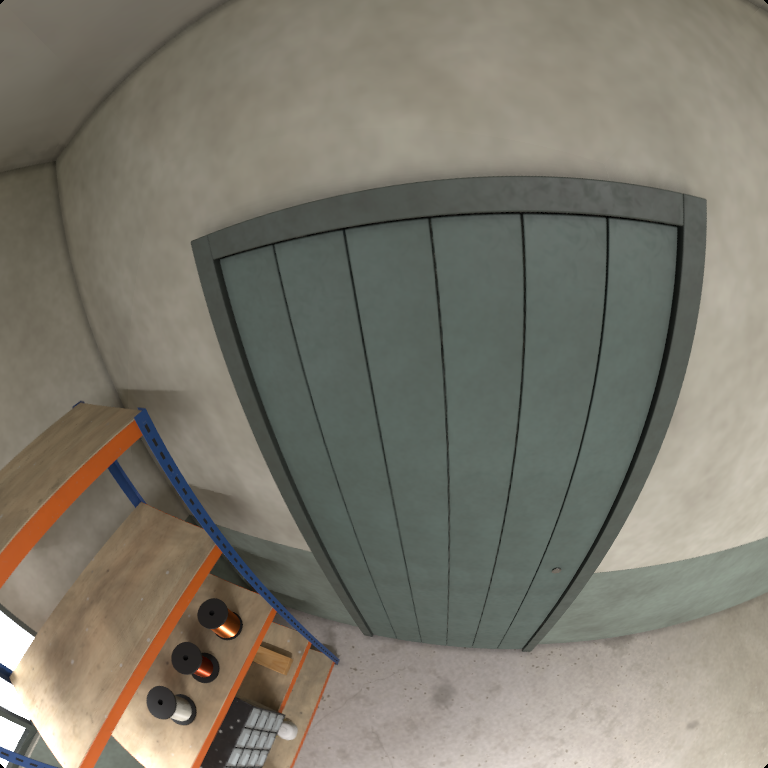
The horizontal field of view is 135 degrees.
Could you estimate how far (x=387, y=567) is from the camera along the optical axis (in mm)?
1021

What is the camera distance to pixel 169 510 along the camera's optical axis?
126.6 cm

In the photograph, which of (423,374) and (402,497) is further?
(402,497)

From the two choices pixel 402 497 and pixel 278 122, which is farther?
pixel 402 497

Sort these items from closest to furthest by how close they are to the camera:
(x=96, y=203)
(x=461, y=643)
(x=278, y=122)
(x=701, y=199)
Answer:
(x=701, y=199) → (x=278, y=122) → (x=96, y=203) → (x=461, y=643)

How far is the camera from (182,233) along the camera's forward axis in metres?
0.62

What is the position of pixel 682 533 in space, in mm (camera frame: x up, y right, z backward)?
(-502, 1002, -681)

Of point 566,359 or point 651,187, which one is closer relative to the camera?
point 651,187

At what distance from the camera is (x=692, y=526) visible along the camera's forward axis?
65.7 cm

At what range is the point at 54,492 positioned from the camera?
343 mm

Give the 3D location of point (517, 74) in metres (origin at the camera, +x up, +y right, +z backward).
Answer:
(0.502, 0.216, -0.325)

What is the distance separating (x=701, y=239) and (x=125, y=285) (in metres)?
1.40

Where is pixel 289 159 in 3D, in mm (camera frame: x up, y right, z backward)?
(420, -177, -491)

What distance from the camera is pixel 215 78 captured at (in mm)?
408

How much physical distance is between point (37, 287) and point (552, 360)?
1.57 m

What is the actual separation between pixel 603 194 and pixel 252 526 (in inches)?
59.72

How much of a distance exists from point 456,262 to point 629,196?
31.6cm

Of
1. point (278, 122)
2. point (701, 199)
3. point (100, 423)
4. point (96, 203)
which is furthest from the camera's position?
point (96, 203)

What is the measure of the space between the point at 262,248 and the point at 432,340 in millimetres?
369

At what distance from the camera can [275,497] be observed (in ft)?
3.37

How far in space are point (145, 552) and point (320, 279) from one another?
929 mm

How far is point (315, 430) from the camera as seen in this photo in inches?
29.85

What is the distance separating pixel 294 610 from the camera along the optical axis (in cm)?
173.9
